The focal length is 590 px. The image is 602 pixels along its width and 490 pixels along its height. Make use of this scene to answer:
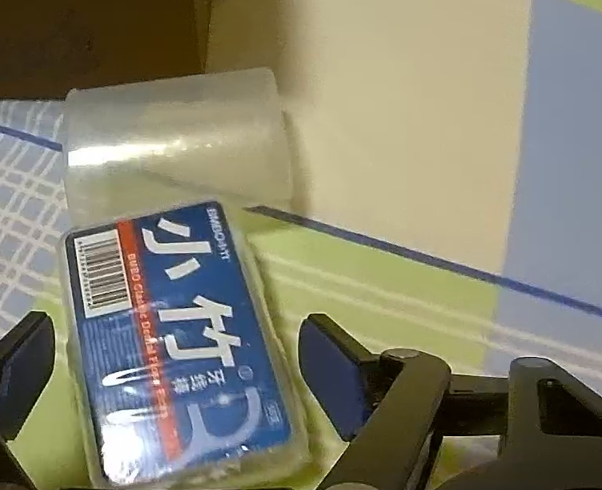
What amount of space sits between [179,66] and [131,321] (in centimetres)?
10.5

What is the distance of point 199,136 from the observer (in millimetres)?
190

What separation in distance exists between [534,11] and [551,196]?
11.2cm

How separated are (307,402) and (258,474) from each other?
36mm

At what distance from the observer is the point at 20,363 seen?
0.351 ft

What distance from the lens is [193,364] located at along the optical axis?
0.500ft

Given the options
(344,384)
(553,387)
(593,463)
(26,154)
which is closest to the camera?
(593,463)

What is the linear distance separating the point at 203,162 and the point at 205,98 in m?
0.023

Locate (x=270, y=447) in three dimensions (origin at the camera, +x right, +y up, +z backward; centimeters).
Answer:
(-0.6, -5.1, -14.4)

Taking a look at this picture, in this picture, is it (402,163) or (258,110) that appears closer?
(258,110)

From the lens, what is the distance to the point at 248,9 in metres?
0.260

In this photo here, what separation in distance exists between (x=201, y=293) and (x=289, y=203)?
0.063 meters

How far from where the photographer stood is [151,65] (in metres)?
0.213

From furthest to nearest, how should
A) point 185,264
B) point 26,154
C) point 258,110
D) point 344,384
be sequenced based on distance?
point 26,154 > point 258,110 > point 185,264 > point 344,384

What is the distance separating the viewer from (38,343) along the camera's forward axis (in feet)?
0.389

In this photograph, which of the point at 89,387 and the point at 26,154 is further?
the point at 26,154

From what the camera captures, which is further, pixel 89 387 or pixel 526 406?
pixel 89 387

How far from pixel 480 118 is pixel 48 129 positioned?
178mm

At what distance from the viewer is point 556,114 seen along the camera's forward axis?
0.242m

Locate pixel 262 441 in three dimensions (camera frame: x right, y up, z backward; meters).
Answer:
(-0.008, -0.049, -0.145)

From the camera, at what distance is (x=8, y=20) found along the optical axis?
186 millimetres

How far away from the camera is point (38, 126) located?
22.3cm

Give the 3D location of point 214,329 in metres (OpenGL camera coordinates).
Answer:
(-0.022, -0.023, -0.158)
